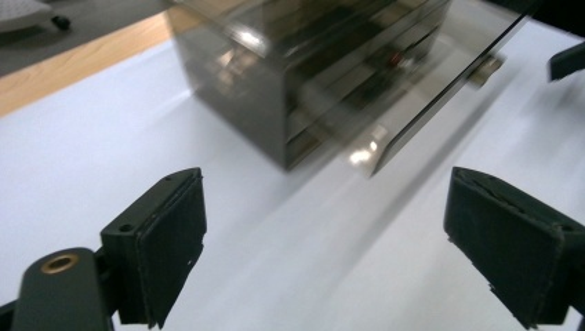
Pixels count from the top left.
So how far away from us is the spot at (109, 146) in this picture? 26.1 centimetres
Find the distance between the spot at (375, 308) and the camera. 19.3 centimetres
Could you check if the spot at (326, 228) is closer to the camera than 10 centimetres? no
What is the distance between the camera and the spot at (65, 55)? 35.2 centimetres
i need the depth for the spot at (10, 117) 27.7 centimetres
